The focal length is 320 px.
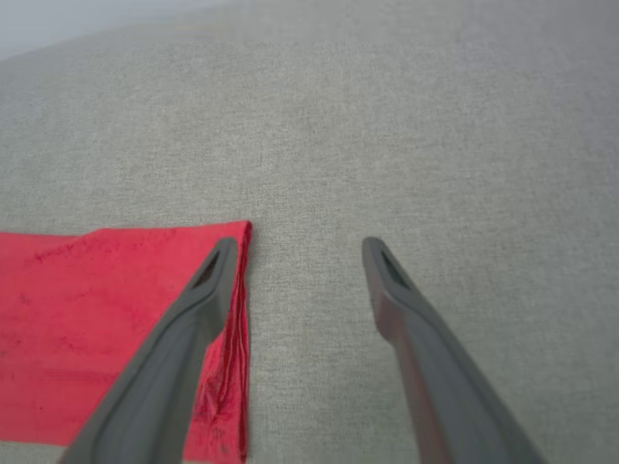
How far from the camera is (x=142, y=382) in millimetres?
60

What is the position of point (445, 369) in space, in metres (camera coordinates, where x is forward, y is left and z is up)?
(0.066, -0.028, -0.029)

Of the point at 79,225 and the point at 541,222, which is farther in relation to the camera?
the point at 79,225

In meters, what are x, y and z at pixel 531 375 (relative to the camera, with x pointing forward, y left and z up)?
(0.164, -0.115, -0.074)

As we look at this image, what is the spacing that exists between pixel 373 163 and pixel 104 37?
0.372 metres

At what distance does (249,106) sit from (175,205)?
10.0 cm

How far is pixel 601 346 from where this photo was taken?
16.5 centimetres

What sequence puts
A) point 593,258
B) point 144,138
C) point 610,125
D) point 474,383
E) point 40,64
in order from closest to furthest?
point 474,383 → point 593,258 → point 610,125 → point 144,138 → point 40,64

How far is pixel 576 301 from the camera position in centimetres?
17.3

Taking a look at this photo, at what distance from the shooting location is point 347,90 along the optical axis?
0.246m

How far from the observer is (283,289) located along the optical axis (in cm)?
19.4

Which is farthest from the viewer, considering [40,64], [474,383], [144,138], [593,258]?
[40,64]

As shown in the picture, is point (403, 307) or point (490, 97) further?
point (490, 97)

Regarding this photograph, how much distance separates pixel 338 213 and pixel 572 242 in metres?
0.137

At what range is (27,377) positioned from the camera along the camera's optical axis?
197 mm

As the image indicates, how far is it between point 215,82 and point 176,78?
0.043m

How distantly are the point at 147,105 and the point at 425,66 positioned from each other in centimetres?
23.9

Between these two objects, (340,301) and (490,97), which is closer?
(340,301)

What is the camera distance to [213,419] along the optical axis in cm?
17.2

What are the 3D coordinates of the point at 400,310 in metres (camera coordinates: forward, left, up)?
(0.079, -0.022, -0.020)

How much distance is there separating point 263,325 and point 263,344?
0.43 inches

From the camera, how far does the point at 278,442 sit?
0.171 m

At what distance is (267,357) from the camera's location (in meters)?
0.183
